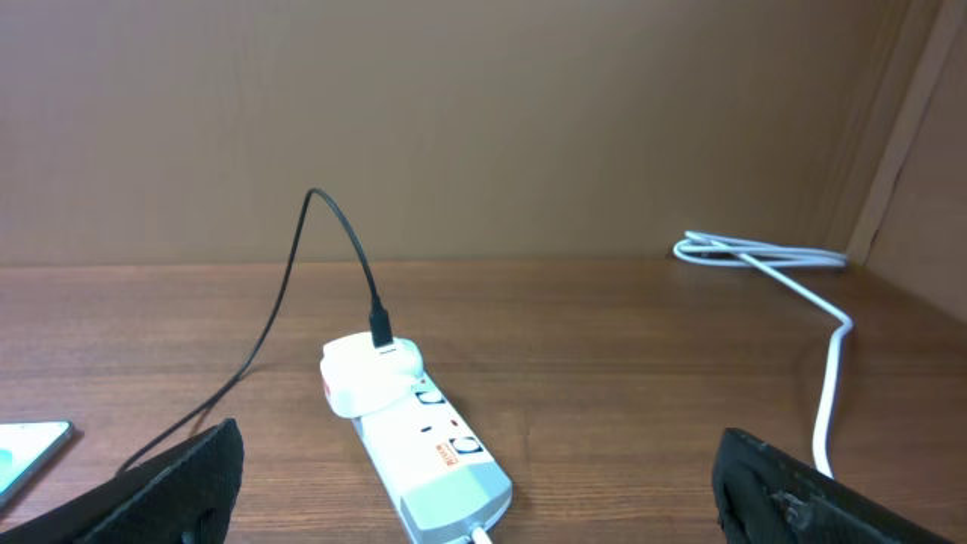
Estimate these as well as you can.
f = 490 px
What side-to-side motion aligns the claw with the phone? left: 31.1 cm
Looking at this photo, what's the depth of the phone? approximately 33.8 cm
